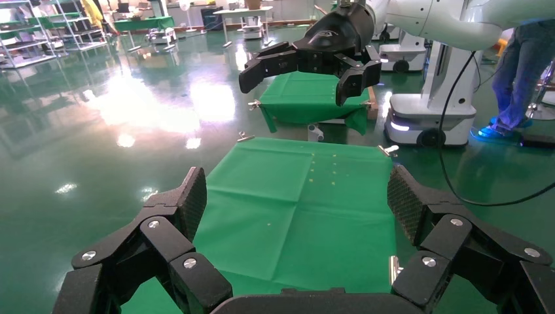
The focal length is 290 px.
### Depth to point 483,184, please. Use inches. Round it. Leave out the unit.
72

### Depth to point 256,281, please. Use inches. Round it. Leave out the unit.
24

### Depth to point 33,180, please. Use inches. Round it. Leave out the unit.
85

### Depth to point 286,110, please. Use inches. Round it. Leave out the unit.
60

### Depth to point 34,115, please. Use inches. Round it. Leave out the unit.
125

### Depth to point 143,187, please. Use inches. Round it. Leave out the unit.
82

